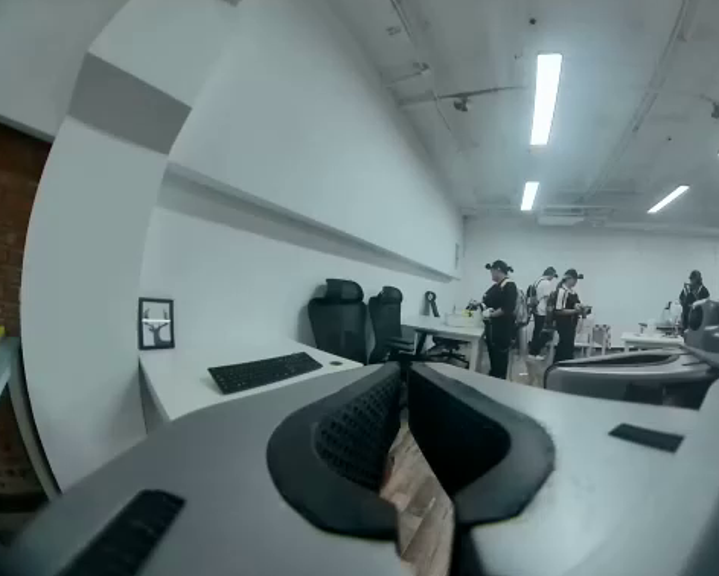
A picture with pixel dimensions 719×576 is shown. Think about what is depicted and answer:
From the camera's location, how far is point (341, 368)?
40.21 inches

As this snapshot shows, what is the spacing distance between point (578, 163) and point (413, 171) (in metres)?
2.591

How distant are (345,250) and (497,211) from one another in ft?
12.991

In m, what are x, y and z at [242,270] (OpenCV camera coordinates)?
(-0.605, -0.077, 1.166)

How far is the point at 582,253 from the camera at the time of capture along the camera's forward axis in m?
3.249

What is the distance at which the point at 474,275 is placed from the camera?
4.503 m

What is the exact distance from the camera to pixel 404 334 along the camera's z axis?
7.834 ft

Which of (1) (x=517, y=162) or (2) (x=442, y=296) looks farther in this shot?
(2) (x=442, y=296)

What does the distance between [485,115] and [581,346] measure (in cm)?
356.3

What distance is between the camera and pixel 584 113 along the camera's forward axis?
1.305 meters

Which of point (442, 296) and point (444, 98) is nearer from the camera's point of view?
point (444, 98)

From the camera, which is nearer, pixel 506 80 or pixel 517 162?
pixel 506 80

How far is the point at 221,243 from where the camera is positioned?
3.442 ft

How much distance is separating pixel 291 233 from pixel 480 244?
4380 millimetres

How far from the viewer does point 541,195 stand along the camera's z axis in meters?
3.183

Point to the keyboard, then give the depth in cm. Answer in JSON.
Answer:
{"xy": [265, 369], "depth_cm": 83.3}

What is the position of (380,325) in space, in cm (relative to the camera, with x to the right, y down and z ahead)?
(17.2, 32.5, 199.8)

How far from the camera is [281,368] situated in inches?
34.54
